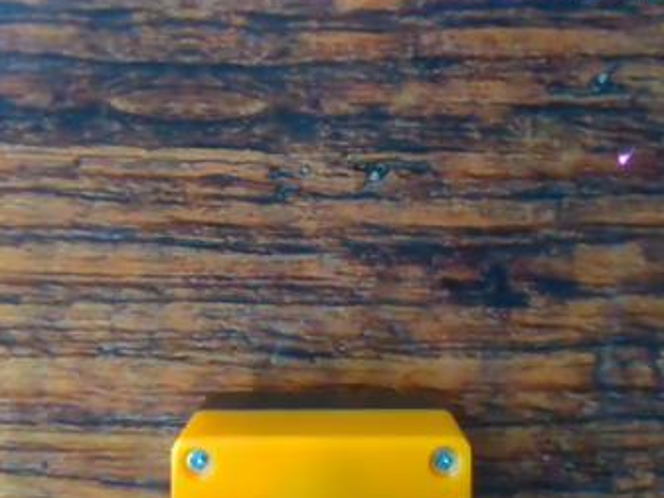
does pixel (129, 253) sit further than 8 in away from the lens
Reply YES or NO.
YES

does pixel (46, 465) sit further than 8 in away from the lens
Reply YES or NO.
YES

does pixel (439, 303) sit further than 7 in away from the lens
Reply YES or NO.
YES

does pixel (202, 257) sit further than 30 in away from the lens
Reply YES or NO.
NO

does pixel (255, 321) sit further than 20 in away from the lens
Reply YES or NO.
NO

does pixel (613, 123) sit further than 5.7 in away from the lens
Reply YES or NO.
YES

